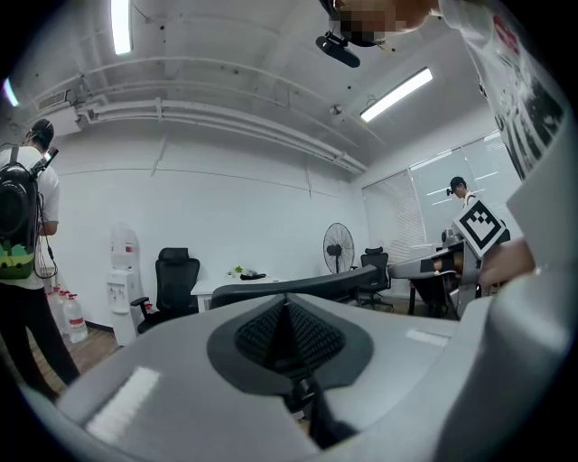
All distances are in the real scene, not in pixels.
Question: How far is point (166,282) located from point (384,249)?
Answer: 3.46 metres

Question: How far is point (330,120) located from point (261,268)?
Answer: 3.19 metres

Question: How far is point (202,287) located from point (405,254)?
Answer: 3.11 metres

Question: If I'm looking through this camera, how far away is point (352,202)?
Answer: 2.97 metres

Question: Is the camera more than 2 metres away from point (202,287)?
Answer: no

Question: Say the depth of point (166,282).
Answer: 1.06 metres

Question: Which of point (261,268) or point (330,120) is the shorter distance from the camera?
Answer: point (261,268)

